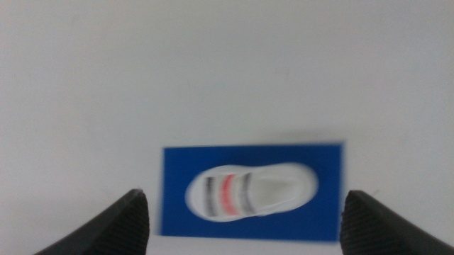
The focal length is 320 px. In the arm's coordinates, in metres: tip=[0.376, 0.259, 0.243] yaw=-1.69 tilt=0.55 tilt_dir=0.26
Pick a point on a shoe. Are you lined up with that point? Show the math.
Shoe: at (234, 192)
Spot straight below the gripper: (280, 194)
Gap right in the picture ≈ -0.045 m
Gap up in the picture ≈ 0.002 m
Picture right, in the arm's axes = (cos(yaw), sin(yaw)) = (cos(-1.69), sin(-1.69)) = (-0.119, -0.993)
Picture up, in the arm's axes = (-sin(yaw), cos(yaw)) = (0.993, -0.119)
Move = gap right · picture right + gap up · picture up = -0.045 · (-0.119, -0.993) + 0.002 · (0.993, -0.119) = (0.007, 0.044) m
New position = tip + move = (0.376, 0.259) + (0.007, 0.044) = (0.383, 0.303) m
Distance to move = √(0.007² + 0.044²) = 0.045 m
Lined up (within 0.02 m)? 0.045 ≥ 0.02, so no
